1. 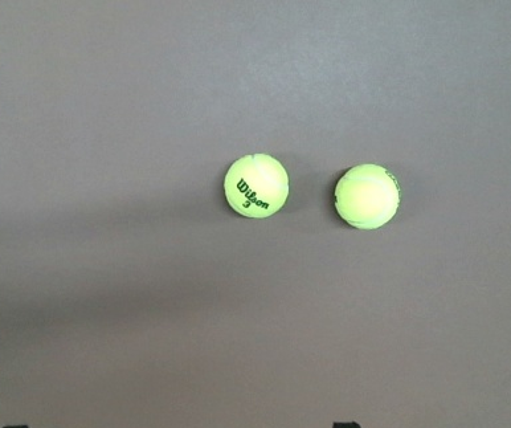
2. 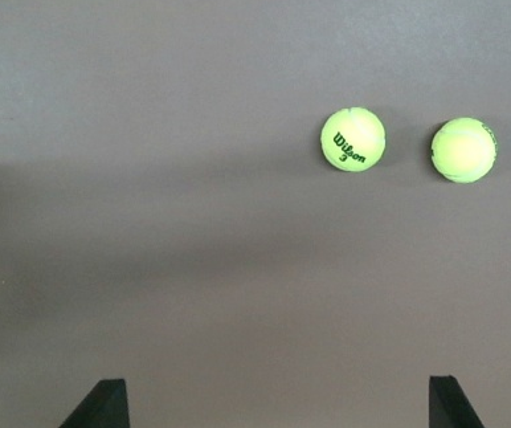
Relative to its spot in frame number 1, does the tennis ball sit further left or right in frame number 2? Right.
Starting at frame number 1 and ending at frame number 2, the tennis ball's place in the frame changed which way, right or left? Right.
